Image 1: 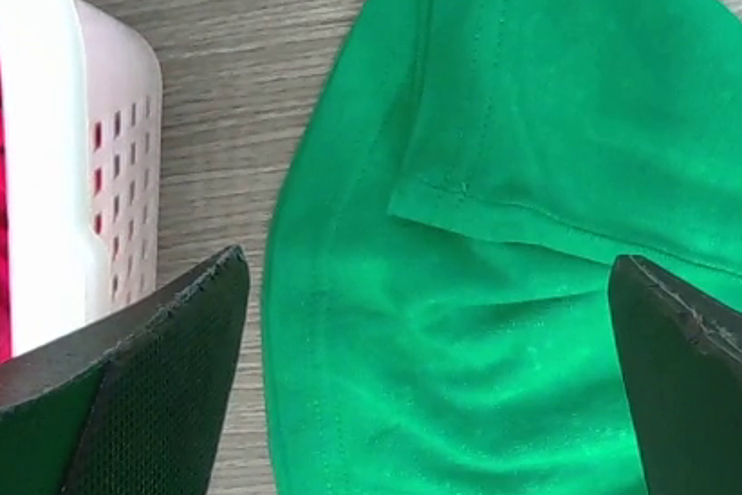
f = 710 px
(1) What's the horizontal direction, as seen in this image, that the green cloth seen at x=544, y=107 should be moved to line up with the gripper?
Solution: left
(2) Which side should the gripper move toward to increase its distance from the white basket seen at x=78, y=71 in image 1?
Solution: right
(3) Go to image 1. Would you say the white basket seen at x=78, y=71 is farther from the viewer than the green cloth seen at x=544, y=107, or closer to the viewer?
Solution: closer
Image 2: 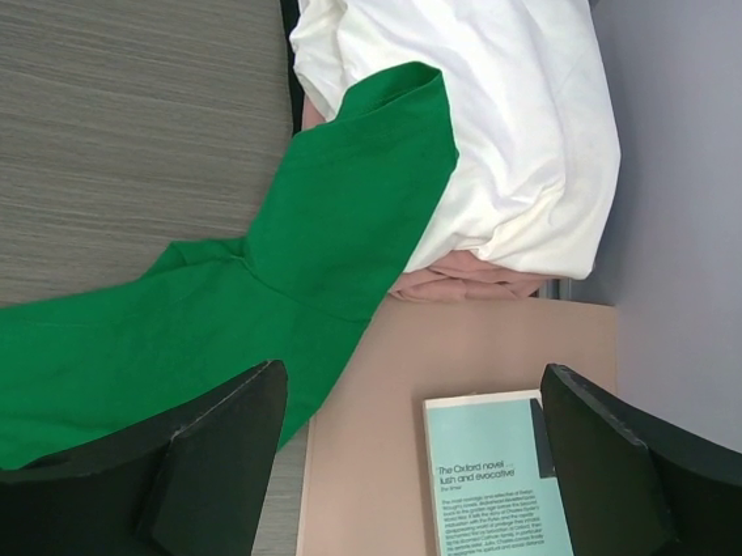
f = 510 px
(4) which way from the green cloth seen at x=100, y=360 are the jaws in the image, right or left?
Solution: right
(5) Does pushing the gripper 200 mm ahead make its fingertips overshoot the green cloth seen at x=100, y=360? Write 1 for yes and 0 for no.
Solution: 1
